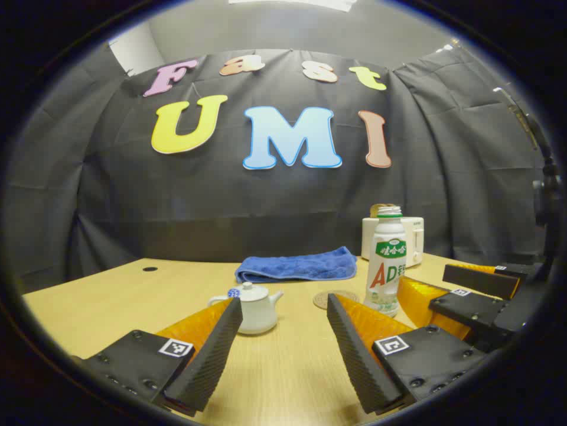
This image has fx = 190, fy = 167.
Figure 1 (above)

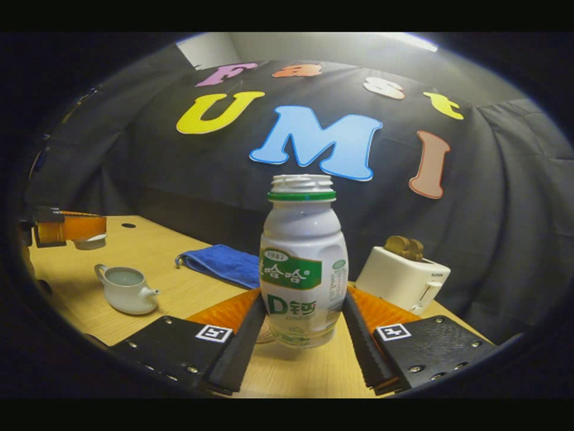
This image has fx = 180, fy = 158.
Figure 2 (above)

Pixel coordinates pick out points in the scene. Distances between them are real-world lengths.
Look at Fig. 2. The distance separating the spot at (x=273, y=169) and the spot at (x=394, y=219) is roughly 40.1 centimeters.
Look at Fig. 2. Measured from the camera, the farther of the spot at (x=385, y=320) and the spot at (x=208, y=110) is the spot at (x=208, y=110).
